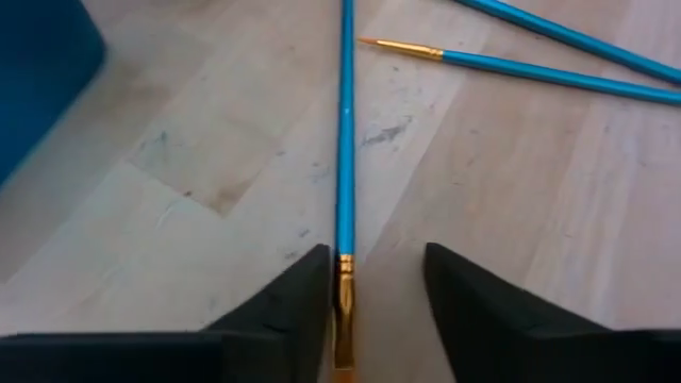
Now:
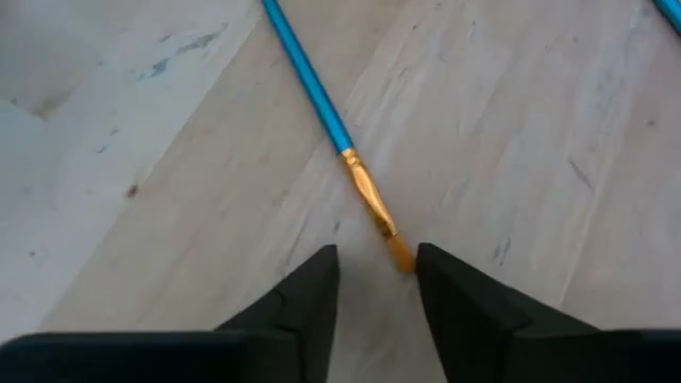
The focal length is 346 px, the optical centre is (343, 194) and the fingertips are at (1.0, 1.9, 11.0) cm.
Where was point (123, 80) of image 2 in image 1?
[306, 174]
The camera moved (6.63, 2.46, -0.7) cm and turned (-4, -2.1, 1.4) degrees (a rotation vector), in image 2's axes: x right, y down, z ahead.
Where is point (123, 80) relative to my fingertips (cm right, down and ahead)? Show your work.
Match in image 1: (306, 174)
Lens distortion: small
Without the rotation = (306, 174) rotated by (4, 2.1, -1.4) degrees = (318, 150)
Shift in x = 318 - 123 = 195 px
Pixels from centre = 318 - 343 = -25 px
Depth = (focal length * move right - pixels from centre * move ahead) / shift = (346 * 6.63 - (-25) * (-0.7)) / 195 = (2293.98 - 17.5) / 195 = 2276.48 / 195 = 11.7 cm
Right of the camera = (x - centre x) * depth / focal length = (123 - 343) * 11.7 / 346 = -7.4 cm
Down from the camera = (y - centre y) * depth / focal length = (80 - 194) * 11.7 / 346 = -3.9 cm
From the fingertips = (right, down, depth) - fingertips = (-7.4, -3.9, 11.7) - (1.0, 1.9, 11.0) = (-8.4, -5.8, 0.7) cm
If I closed now, would that point be between the fingertips? no
